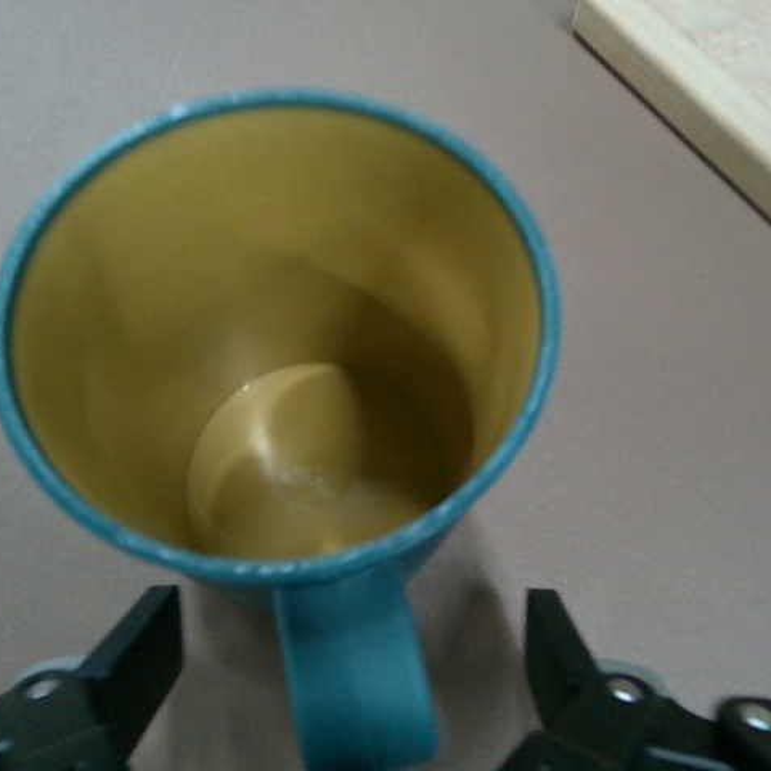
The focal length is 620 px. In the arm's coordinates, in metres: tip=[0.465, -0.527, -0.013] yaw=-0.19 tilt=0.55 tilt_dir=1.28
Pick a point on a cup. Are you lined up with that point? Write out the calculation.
Cup: at (357, 705)
Spot straight below the gripper: (353, 627)
Gap right in the image ≈ 0.001 m
Gap up in the image ≈ -0.018 m
Image right, in the arm's axes = (cos(yaw), sin(yaw)) = (cos(-0.19), sin(-0.19)) = (0.982, -0.189)
Image up, in the arm's axes = (-sin(yaw), cos(yaw)) = (0.189, 0.982)
Move = gap right × image right + gap up × image up = 0.001 × (0.982, -0.189) + (-0.018) × (0.189, 0.982) = (-0.002, -0.018) m
New position = tip + move = (0.465, -0.527) + (-0.002, -0.018) = (0.463, -0.545) m
Distance to move = √((-0.002)² + (-0.018)²) = 0.018 m
Lined up (within 0.02 m)? 0.018 < 0.02, so yes
